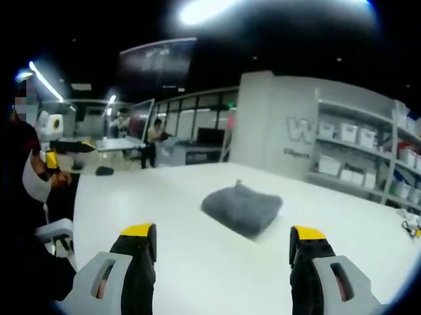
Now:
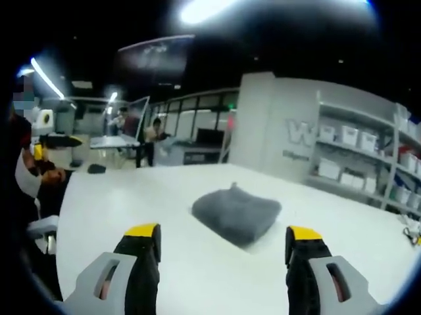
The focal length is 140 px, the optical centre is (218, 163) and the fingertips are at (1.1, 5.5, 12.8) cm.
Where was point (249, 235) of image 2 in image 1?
[255, 227]
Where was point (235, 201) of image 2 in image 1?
[241, 197]
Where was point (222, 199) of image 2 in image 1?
[229, 195]
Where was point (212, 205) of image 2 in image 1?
[220, 201]
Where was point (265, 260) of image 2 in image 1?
[269, 251]
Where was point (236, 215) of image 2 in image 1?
[243, 210]
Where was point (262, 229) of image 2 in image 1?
[266, 221]
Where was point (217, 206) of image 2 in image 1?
[225, 202]
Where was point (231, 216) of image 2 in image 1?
[239, 211]
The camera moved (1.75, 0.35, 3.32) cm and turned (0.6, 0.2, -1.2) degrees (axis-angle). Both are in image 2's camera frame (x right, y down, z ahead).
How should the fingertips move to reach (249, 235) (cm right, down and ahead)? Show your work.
In image 1: (255, 227)
Lens distortion: too large to triangulate
Estimated depth: about 24.9 cm
Right of the camera: about 6.2 cm
Down from the camera: about 14.4 cm
From the fingertips = (right, down, depth) - fingertips = (6.2, 14.4, 24.9) - (1.1, 5.5, 12.8) = (5.1, 8.9, 12.1) cm
Between the fingers? no
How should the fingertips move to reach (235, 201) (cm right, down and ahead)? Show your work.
In image 1: (241, 197)
Lens distortion: small
Without the rotation = (241, 197) rotated by (-0.6, -0.2, 1.2) degrees = (240, 199)
Parallax in x = 240 - 235 = 5 px, too small to triangulate
Estimated depth: about 36.3 cm
Right of the camera: about 4.6 cm
Down from the camera: about 10.1 cm
From the fingertips = (right, down, depth) - fingertips = (4.6, 10.1, 36.3) - (1.1, 5.5, 12.8) = (3.5, 4.6, 23.5) cm
Between the fingers? no
